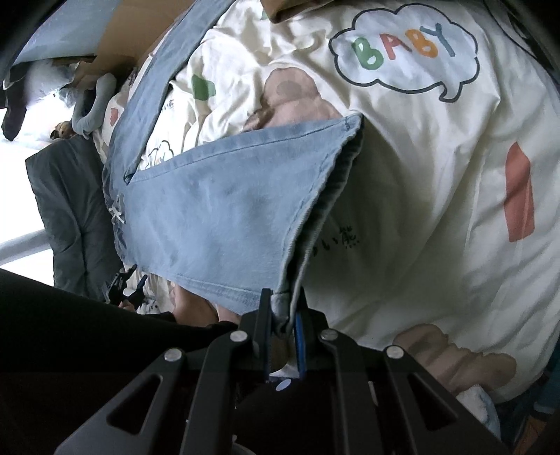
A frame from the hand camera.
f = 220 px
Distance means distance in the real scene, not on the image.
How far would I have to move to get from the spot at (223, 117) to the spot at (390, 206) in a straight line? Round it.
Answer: 27 cm.
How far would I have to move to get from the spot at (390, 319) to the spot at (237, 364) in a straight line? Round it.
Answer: 22 cm.
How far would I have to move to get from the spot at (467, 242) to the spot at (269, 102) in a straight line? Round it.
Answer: 29 cm.
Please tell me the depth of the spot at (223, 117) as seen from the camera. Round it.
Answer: 29 cm.
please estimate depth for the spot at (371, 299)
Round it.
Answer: 24 cm.
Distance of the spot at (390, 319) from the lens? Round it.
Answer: 23 cm.
